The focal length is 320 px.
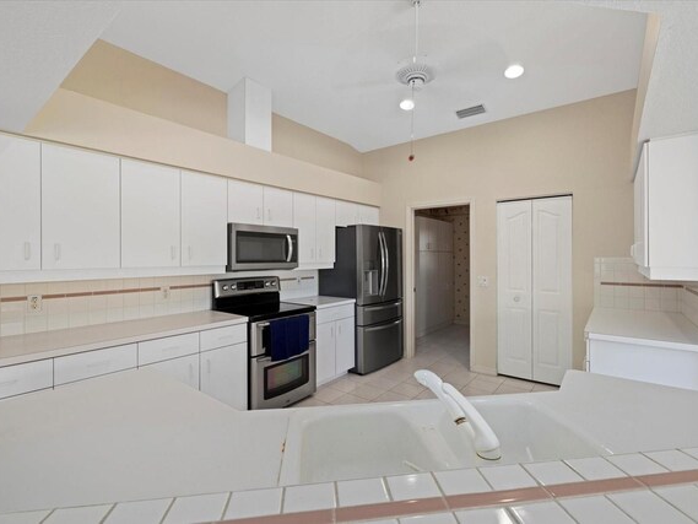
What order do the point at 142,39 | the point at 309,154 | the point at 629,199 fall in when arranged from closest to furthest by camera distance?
the point at 142,39 → the point at 629,199 → the point at 309,154

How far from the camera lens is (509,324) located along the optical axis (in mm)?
3660

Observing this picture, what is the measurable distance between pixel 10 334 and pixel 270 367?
173cm

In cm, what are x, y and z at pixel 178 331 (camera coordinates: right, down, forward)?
(-121, 50, 234)

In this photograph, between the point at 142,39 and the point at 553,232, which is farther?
the point at 553,232

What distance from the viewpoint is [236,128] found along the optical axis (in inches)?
126

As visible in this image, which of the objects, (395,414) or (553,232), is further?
(553,232)

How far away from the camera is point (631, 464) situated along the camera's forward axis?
0.53 metres

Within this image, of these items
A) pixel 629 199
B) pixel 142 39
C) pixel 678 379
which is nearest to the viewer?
pixel 678 379

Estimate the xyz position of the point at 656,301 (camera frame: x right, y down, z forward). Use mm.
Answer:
(2815, 358, 2857)

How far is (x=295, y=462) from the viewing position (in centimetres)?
73

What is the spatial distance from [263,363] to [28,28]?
2448mm

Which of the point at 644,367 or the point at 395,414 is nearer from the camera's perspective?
the point at 395,414

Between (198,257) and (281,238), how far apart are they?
848 millimetres

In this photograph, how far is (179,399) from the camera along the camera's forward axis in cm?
106

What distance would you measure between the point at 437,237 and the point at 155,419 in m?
5.86

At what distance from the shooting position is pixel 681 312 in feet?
8.95

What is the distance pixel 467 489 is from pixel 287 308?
2794 mm

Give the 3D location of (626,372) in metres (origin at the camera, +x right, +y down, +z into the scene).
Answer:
(1.80, 0.71, 2.03)

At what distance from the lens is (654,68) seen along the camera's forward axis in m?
1.19

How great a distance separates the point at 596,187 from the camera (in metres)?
3.12

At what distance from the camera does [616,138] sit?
3.01 m

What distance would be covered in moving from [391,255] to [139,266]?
109 inches
